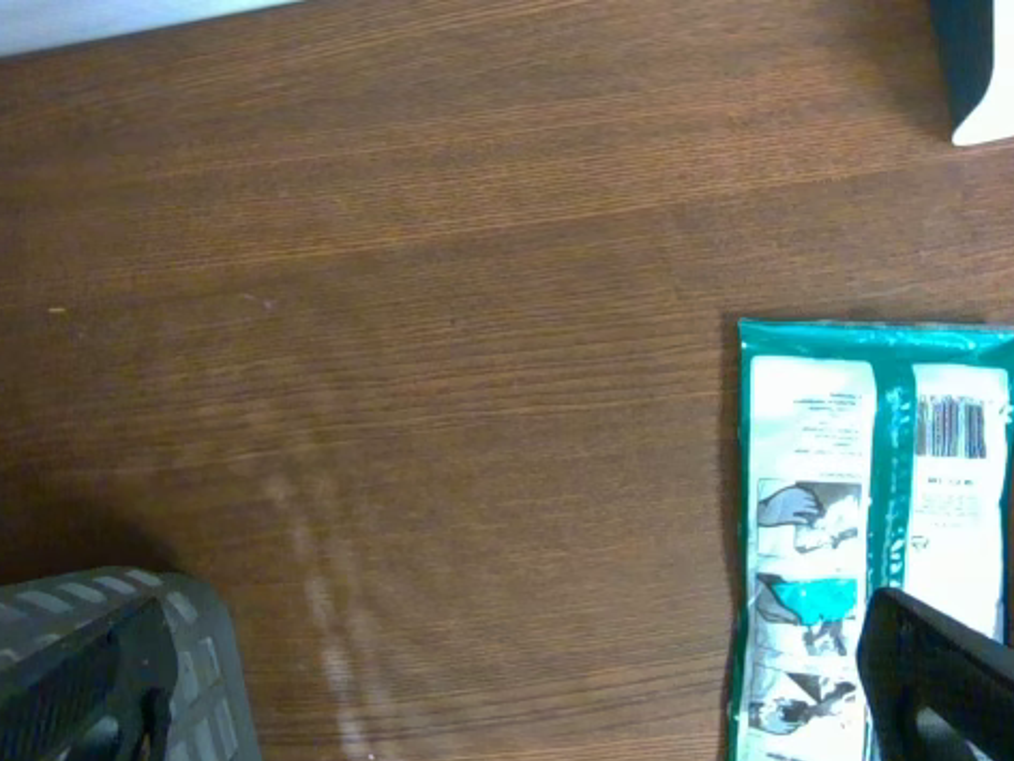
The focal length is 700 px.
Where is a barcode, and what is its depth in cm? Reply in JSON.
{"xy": [950, 431], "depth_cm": 34.3}
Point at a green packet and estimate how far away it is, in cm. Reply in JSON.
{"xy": [877, 414], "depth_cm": 34.5}
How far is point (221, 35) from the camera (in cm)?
39.6
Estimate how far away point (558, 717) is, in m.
0.369
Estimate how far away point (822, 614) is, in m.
0.342
